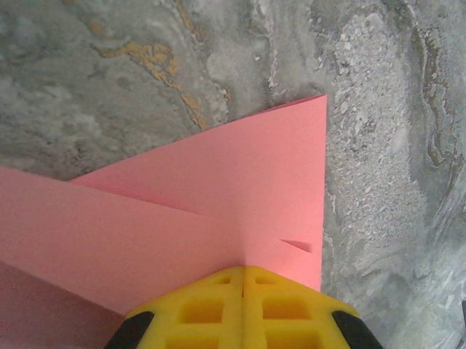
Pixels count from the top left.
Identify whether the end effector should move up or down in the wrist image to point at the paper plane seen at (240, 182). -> Up
